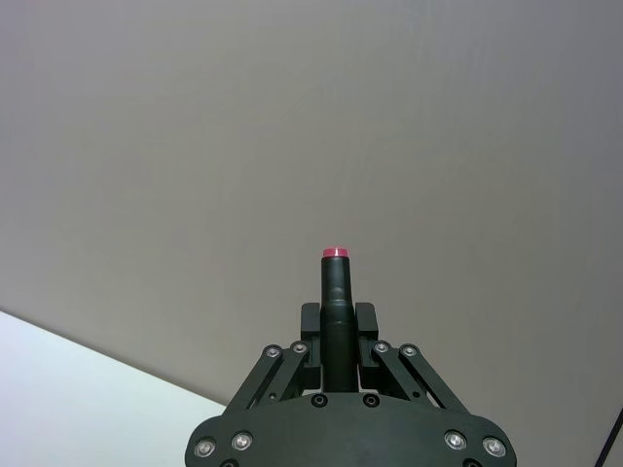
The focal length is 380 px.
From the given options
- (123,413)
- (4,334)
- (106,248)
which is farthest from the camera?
(4,334)

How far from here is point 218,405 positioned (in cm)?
37.3

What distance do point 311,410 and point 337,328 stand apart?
0.138ft

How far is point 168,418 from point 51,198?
0.25 m

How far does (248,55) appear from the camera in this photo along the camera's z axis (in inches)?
11.41

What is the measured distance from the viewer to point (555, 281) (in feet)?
0.85

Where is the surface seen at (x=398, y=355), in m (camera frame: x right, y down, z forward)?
(0.034, 0.049, 0.152)

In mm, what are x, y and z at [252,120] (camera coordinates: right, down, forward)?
(-48, -90, 301)

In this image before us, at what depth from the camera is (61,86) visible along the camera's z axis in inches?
13.82

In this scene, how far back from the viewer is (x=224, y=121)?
0.31m

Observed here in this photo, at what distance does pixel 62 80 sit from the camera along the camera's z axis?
1.145 ft

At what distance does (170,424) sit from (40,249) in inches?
9.43

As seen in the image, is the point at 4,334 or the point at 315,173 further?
the point at 4,334

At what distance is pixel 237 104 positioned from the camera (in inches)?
11.91

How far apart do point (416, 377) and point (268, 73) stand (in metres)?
0.24

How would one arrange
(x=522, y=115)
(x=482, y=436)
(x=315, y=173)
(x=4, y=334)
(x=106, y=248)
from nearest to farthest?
1. (x=482, y=436)
2. (x=522, y=115)
3. (x=315, y=173)
4. (x=106, y=248)
5. (x=4, y=334)

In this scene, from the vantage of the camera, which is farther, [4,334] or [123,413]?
[4,334]

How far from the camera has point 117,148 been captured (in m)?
0.35

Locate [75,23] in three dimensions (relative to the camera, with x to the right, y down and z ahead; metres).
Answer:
(-0.207, -0.183, 0.330)

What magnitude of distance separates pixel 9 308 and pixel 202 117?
35.6 centimetres

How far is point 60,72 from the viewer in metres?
0.35

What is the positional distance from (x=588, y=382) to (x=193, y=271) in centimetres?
32.7

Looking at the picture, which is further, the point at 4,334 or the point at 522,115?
the point at 4,334
